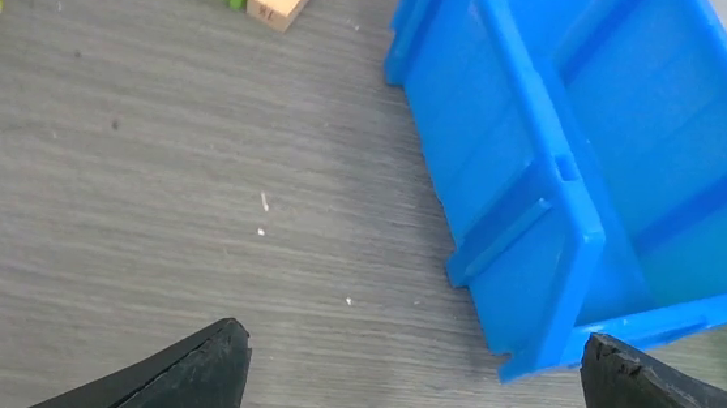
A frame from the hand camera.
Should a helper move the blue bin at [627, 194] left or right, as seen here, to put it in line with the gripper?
Left
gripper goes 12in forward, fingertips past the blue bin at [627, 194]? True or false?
True
